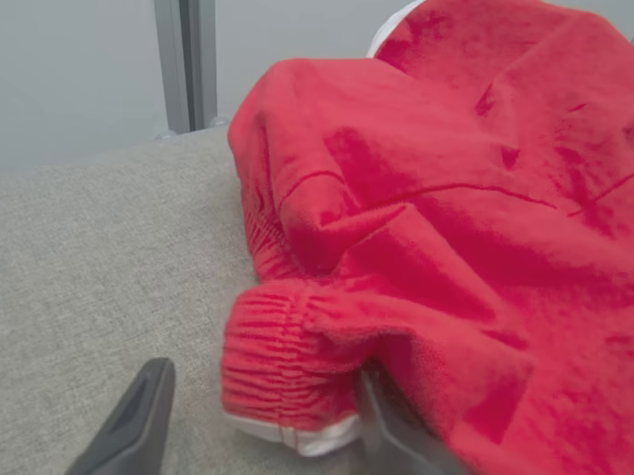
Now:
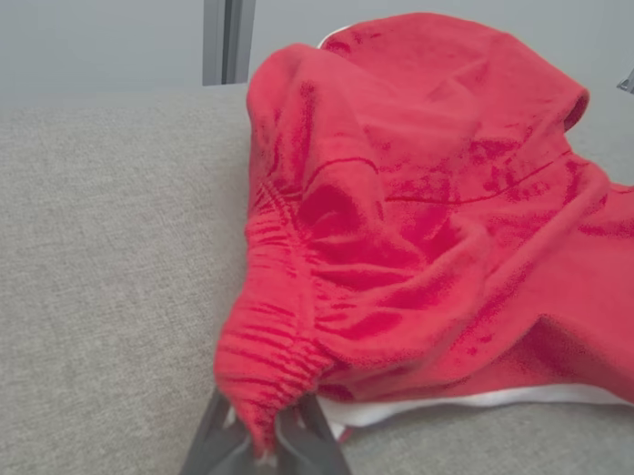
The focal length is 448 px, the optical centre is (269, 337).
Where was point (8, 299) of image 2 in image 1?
out of view
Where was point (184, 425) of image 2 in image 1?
out of view
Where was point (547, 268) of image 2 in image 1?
out of view
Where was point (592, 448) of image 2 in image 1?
out of view
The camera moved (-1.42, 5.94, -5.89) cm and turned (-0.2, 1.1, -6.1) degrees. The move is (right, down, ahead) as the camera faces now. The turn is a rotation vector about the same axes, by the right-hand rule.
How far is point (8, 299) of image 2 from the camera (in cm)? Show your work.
Match in image 1: out of view, so can't triangulate
Depth by eye ≈ 14.7 cm
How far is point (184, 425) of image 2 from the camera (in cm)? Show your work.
Match in image 1: out of view, so can't triangulate
Depth by eye ≈ 12.6 cm
